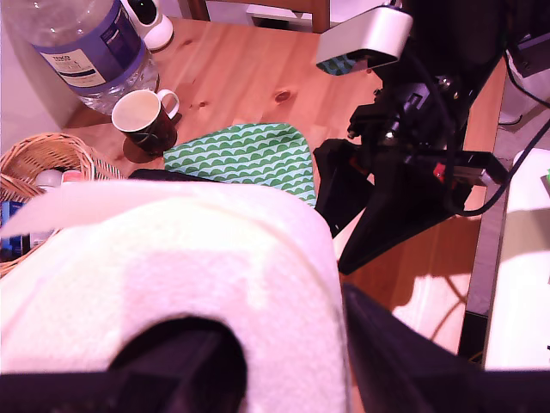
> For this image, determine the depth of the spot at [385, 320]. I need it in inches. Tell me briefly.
Roughly 4.0 in from the viewpoint.
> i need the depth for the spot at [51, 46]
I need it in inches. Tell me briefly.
Roughly 23.0 in.
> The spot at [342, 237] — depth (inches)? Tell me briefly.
11.8 in or so.
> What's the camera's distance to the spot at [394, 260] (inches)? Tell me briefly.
Looks like 20.7 in.
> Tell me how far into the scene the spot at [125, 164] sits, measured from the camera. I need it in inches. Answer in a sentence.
It's 26.6 in away.
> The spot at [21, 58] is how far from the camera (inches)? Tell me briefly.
Somewhere near 24.9 in.
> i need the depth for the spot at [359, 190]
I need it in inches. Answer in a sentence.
It's roughly 12.2 in from the lens.
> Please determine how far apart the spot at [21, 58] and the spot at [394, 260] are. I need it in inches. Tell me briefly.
Roughly 26.2 in.
